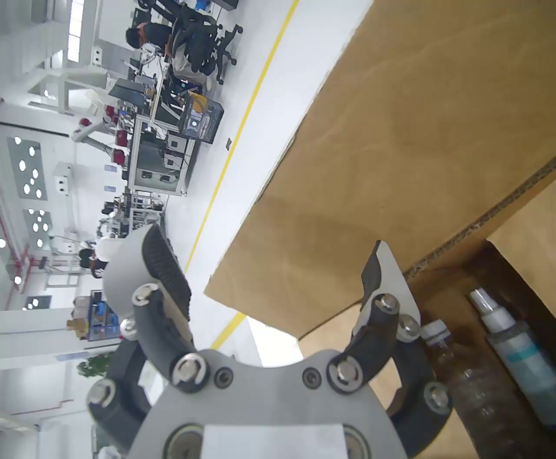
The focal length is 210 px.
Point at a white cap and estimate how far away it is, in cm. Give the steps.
Pixel: (481, 298)
Opposite edges: (475, 289), (491, 311)
Size in the image = √((491 − 475)² + (311 − 289)²) = 27 px
Physical size ≈ 2.6 cm
Distance = focal length × physical size ÷ size in the image = 210 × 2.6 ÷ 27 = 20.2 cm
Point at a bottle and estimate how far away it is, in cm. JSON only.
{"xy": [471, 392], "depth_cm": 19.3}
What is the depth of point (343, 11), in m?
1.148
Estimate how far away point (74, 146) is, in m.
4.609
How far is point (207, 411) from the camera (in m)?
0.052
